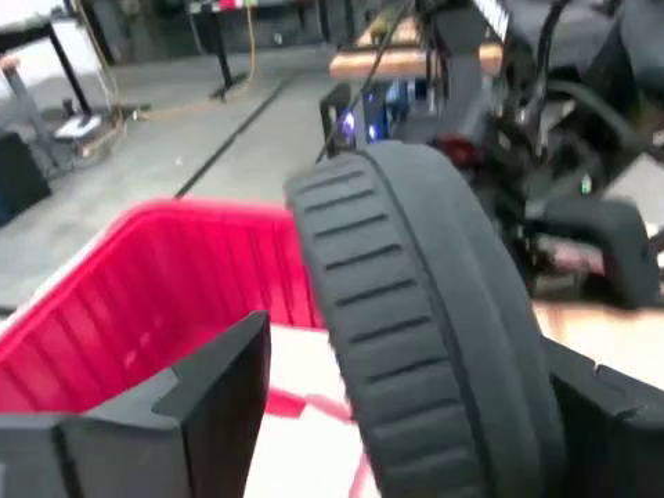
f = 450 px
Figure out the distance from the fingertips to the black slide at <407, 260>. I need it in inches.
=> about 1.8 inches
